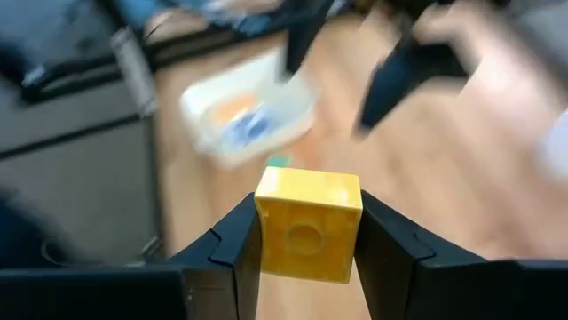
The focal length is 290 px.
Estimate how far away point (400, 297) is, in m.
0.066
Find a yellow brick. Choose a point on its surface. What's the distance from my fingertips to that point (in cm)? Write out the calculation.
Where the fingertips would meet: at (311, 208), depth: about 10.9 cm
Yellow brick: at (308, 225), depth: about 8.6 cm
Ahead = object depth - fingertip depth = 8.6 - 10.9 = -2.3 cm
Right of the fingertips: about -0.3 cm
Down from the fingertips: about 0.1 cm
Distance = sqrt(ahead^2 + right^2 + down^2) = sqrt((-2.3)^2 + (-0.3)^2 + 0.1^2) = 2.3 cm
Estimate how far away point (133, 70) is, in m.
0.551
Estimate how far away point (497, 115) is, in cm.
50.7
